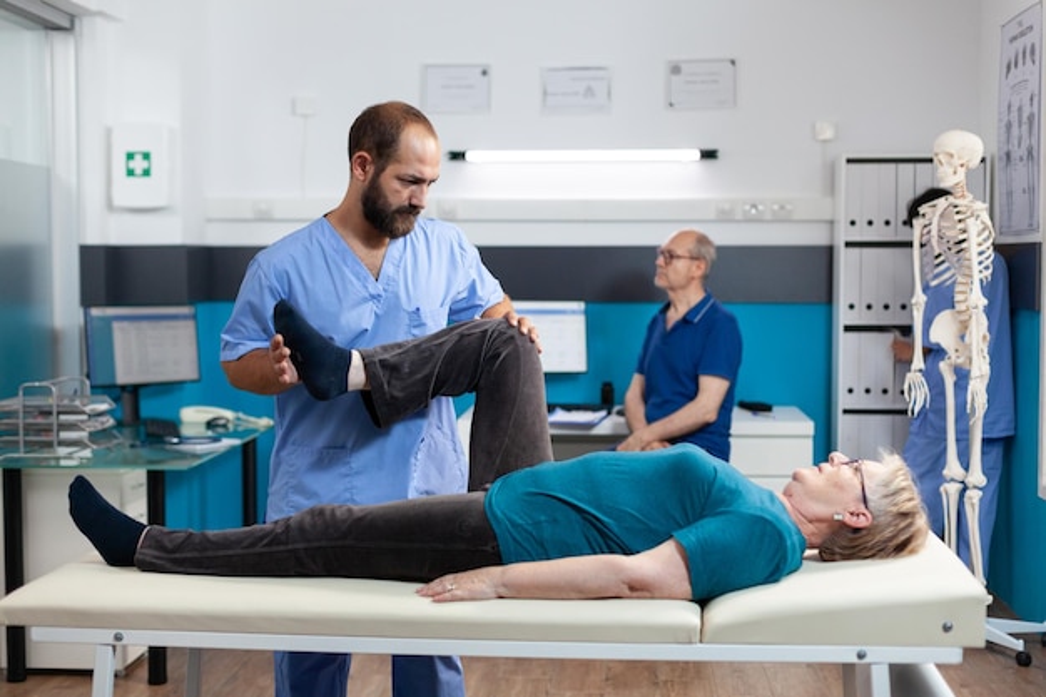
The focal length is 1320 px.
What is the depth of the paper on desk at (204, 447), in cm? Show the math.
Edges: (166, 447), (239, 445)
Actual size ≈ 20.5 cm
Apparent size = sqrt((239 - 166)^2 + (447 - 445)^2) = 73 px
Depth = focal length * actual size / apparent size = 1320 * 20.5 / 73 = 370.7 cm
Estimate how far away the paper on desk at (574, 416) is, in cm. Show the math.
Edges: (548, 415), (607, 417)
Actual size ≈ 19.6 cm
Apparent size = sqrt((607 - 548)^2 + (417 - 415)^2) = 59 px
Depth = focal length * actual size / apparent size = 1320 * 19.6 / 59 = 438.5 cm
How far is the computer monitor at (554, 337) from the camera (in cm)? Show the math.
Edges: (513, 305), (585, 305)
Actual size ≈ 25.9 cm
Apparent size = 585 - 513 = 72 px
Depth = focal length * actual size / apparent size = 1320 * 25.9 / 72 = 474.8 cm
